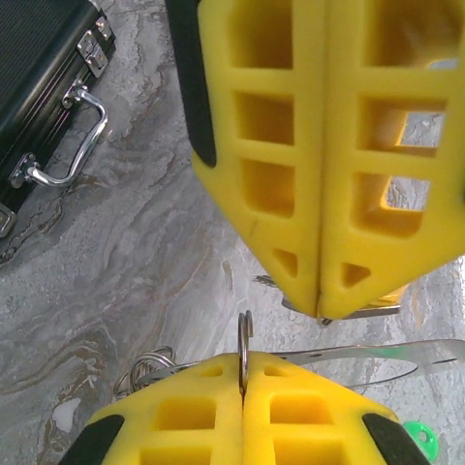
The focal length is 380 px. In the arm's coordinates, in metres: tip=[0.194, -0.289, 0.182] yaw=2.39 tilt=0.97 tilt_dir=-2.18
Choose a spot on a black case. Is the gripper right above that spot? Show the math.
Black case: at (3, 62)
Where the gripper would land: (294, 416)
Offset right in the image ≈ -0.245 m
Offset up in the image ≈ 0.298 m
Image right, in the arm's axes = (cos(yaw), sin(yaw)) = (cos(2.39), sin(2.39)) = (-0.731, 0.683)
Image up, in the arm's axes = (-sin(yaw), cos(yaw)) = (-0.683, -0.731)
Move = offset right × image right + offset up × image up = -0.245 × (-0.731, 0.683) + 0.298 × (-0.683, -0.731) = (-0.024, -0.385) m
Target = tip + move = (0.194, -0.289) + (-0.024, -0.385) = (0.170, -0.674) m
Distance to move = √((-0.024)² + (-0.385)²) = 0.386 m
Lined up (within 0.02 m)? 0.386 ≥ 0.02, so no
